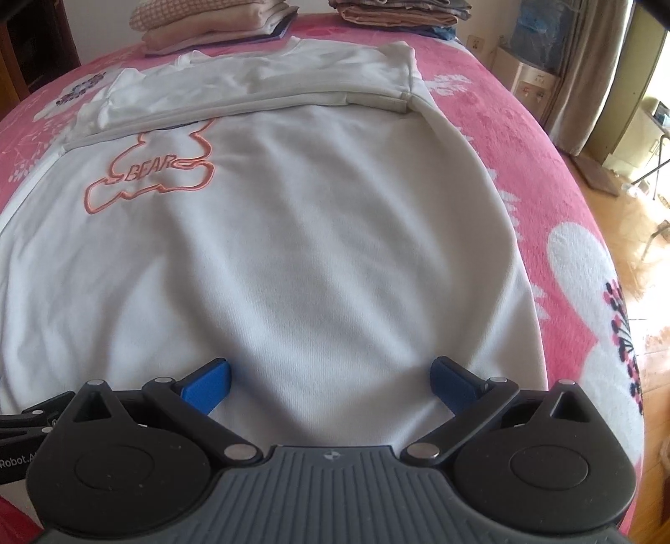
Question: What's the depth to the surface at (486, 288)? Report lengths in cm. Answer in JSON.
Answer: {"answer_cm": 14.9}

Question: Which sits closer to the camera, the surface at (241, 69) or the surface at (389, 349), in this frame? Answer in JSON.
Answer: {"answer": "surface at (389, 349)"}

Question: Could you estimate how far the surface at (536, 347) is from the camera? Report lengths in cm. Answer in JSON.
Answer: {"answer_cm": 13.3}

